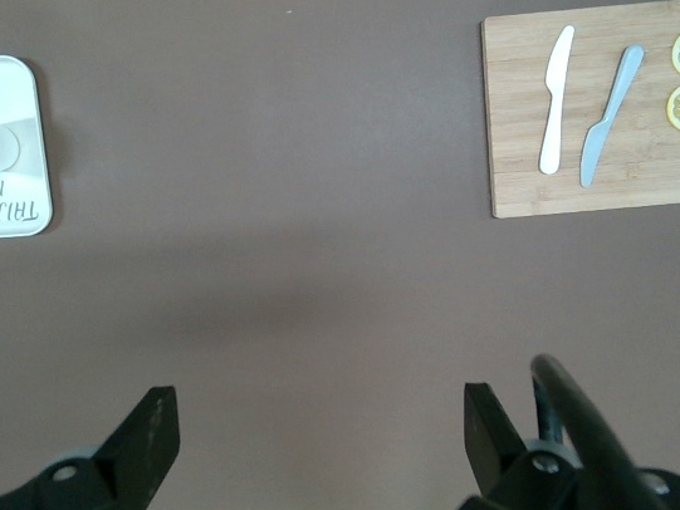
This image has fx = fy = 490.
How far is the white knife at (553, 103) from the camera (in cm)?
57.1
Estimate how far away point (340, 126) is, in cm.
59.5
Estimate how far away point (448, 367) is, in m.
0.624
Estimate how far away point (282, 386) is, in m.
0.630
